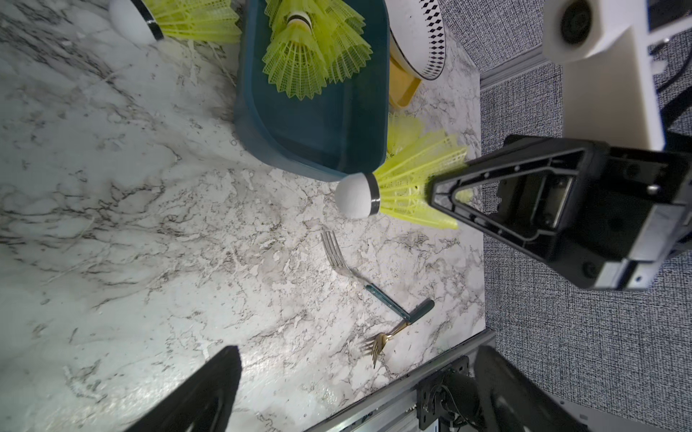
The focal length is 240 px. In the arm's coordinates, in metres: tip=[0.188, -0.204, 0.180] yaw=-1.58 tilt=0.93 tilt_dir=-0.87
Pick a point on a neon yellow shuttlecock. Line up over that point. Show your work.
Neon yellow shuttlecock: pixel (294, 59)
Where the gripper would land: (217, 293)
Error right in the picture ≈ 0.047 m
Error up in the picture ≈ 0.208 m
Picture right, in the arm's axes = (cos(yaw), sin(yaw)) = (cos(-1.58), sin(-1.58)) = (-0.009, -1.000)
Picture up, in the arm's axes = (-sin(yaw), cos(yaw)) = (1.000, -0.009)
Move = error right × picture right + error up × picture up = 0.047 × (-0.009, -1.000) + 0.208 × (1.000, -0.009) = (0.208, -0.049) m
New position = tip + move = (0.188, -0.204) + (0.208, -0.049) = (0.396, -0.253) m
Distance to move = √(0.208² + (-0.049)²) = 0.214 m
Lined up to begin with (within 0.02 m)? 0.214 ≥ 0.02, so no
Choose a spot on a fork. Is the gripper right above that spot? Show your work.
Fork: pixel (373, 347)
Where the gripper would land: (217, 293)
Error right in the picture ≈ 0.206 m
Error up in the picture ≈ -0.098 m
Picture right, in the arm's axes = (cos(yaw), sin(yaw)) = (cos(-1.58), sin(-1.58)) = (-0.009, -1.000)
Picture up, in the arm's axes = (-sin(yaw), cos(yaw)) = (1.000, -0.009)
Move = error right × picture right + error up × picture up = 0.206 × (-0.009, -1.000) + (-0.098) × (1.000, -0.009) = (-0.100, -0.205) m
New position = tip + move = (0.188, -0.204) + (-0.100, -0.205) = (0.088, -0.409) m
Distance to move = √((-0.100)² + (-0.205)²) = 0.228 m
Lined up (within 0.02 m)? 0.228 ≥ 0.02, so no
